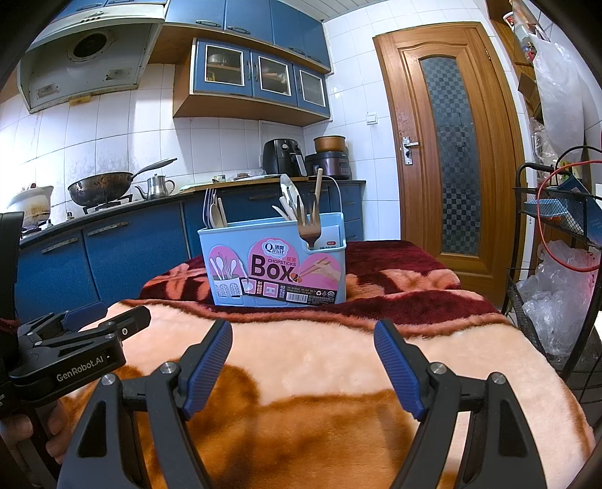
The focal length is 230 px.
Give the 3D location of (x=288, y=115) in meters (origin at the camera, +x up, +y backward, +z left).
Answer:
(1.040, -1.415, 0.093)

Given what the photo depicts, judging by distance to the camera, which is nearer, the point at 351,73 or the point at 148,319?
the point at 148,319

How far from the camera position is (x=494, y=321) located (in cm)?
17.8

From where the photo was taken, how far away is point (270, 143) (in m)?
1.27

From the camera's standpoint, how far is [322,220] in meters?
0.31

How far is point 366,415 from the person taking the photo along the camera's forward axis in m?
0.12

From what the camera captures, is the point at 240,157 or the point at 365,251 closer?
the point at 365,251

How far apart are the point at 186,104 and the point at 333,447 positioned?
1.38 m

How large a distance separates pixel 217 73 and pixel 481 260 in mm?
1844

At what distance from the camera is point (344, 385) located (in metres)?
0.15

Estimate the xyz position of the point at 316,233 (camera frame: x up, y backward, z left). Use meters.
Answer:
(0.030, -0.251, -0.016)

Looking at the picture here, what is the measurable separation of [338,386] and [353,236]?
147.0 centimetres

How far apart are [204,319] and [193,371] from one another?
21.2 centimetres

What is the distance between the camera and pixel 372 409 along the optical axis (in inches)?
4.95

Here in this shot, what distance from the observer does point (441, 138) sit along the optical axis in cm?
103.8

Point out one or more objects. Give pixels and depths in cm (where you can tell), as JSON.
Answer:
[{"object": "wire rack", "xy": [569, 210]}, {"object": "wooden door", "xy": [447, 150], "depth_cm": 104.2}, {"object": "wooden fork", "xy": [309, 225], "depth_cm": 24.4}]

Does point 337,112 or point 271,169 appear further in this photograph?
point 337,112

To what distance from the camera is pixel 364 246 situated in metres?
0.53
